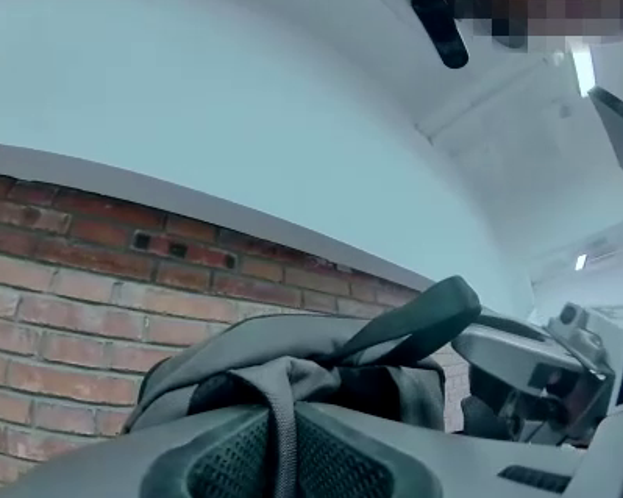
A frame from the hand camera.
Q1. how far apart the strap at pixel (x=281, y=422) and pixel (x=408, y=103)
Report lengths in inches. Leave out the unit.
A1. 97.6

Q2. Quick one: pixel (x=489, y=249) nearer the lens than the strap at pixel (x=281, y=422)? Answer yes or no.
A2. no

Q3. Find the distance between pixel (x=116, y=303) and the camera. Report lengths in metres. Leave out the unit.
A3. 0.343

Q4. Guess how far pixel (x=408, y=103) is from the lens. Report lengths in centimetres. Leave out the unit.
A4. 195.0

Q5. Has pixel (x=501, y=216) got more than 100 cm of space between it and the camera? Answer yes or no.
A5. yes

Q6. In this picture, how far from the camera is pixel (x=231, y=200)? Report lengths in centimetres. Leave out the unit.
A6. 43.3

